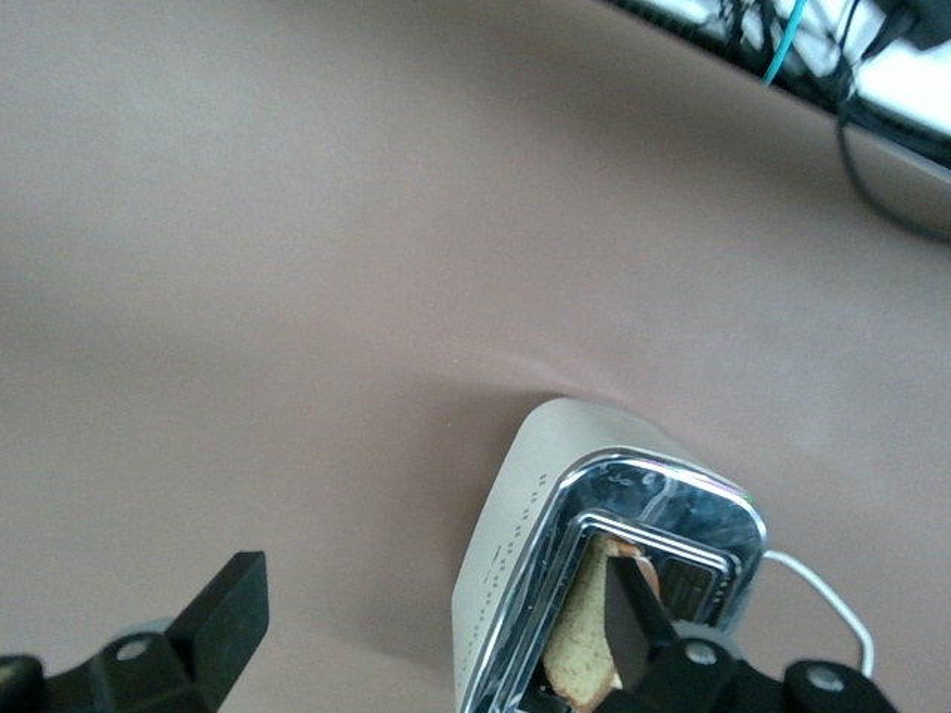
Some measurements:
Relative to the gripper's current aim, how far over and up or down is the bread at column 581, row 642?

7.6 centimeters right, 13.9 centimeters down

Distance the end effector must still advance to draw even with the bread at column 581, row 642?

17.8 centimeters

